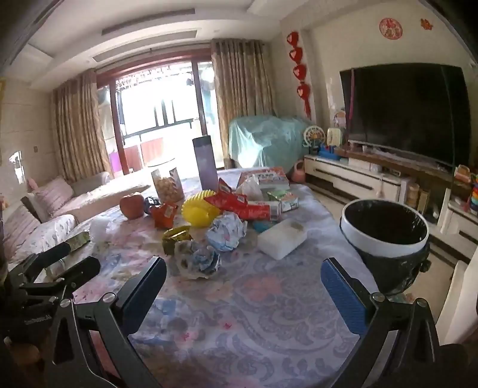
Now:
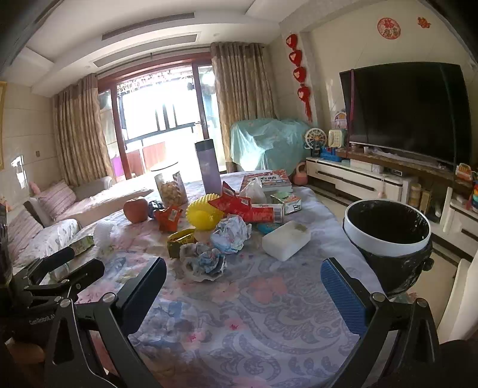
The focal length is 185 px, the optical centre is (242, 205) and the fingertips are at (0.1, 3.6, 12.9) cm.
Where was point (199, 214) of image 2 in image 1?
[195, 211]
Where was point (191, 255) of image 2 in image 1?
[185, 252]
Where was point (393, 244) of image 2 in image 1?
[390, 244]
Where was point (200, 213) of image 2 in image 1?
[195, 209]
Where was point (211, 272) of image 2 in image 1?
[206, 269]
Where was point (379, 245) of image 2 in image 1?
[376, 246]
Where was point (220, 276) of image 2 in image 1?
[215, 274]
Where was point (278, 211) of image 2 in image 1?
[275, 208]
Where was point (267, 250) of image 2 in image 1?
[263, 249]
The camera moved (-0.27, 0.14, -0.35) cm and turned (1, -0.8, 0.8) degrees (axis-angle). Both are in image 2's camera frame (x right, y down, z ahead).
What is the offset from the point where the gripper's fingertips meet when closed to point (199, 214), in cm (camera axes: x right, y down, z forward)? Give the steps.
In image 1: (195, 211)
Lens distortion: small
Corrected for the turn = (195, 211) rotated by (-1, 0.8, -0.8) degrees = (198, 215)
Shift in x = 198 - 199 = -1 px, too small to triangulate
Depth by eye ≈ 37.2 cm
Right of the camera ≈ -8.9 cm
Down from the camera ≈ 1.9 cm
Offset = (right, down, depth) - fingertips = (-8.9, 1.9, 37.2) - (0.1, 3.6, 12.9) = (-9.0, -1.7, 24.3) cm
Between the fingers? no
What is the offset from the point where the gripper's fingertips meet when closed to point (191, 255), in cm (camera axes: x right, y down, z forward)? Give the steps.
In image 1: (185, 252)
Lens distortion: small
Corrected for the turn = (185, 252) rotated by (-1, 0.8, -0.8) degrees = (188, 256)
Shift in x = 188 - 191 = -3 px, too small to triangulate
Depth by eye ≈ 27.5 cm
Right of the camera ≈ -8.2 cm
Down from the camera ≈ 7.9 cm
Offset = (right, down, depth) - fingertips = (-8.2, 7.9, 27.5) - (0.1, 3.6, 12.9) = (-8.3, 4.3, 14.6) cm
Between the fingers? no
